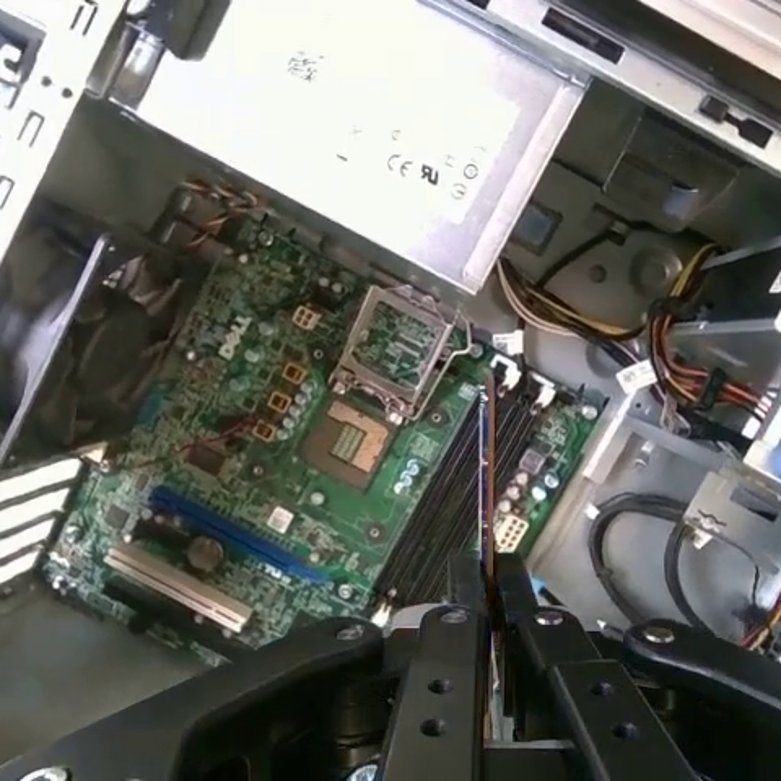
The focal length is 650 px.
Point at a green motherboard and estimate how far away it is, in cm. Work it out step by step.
Position in the image: (248, 431)
Opposite edges: (207, 583), (367, 282)
Apparent size = sqrt((367 - 207)^2 + (583 - 282)^2) = 341 px
Actual size: about 19.6 cm
Distance = focal length * actual size / apparent size = 650 * 19.6 / 341 = 37.4 cm
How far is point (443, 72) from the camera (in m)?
0.208
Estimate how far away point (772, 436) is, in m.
0.209
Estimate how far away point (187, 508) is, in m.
0.361
